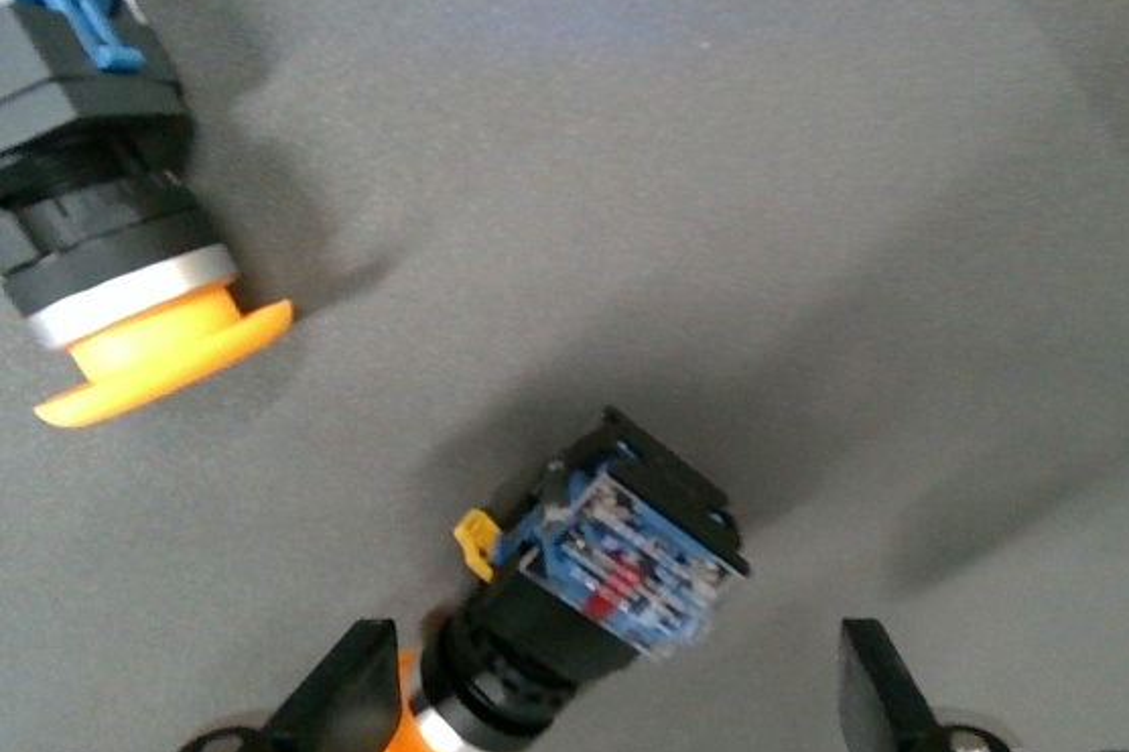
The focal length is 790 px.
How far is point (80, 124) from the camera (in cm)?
10.6
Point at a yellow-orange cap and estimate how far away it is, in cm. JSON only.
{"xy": [151, 354], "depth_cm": 11.6}
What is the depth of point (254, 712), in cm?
17.7
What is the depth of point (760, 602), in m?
0.17
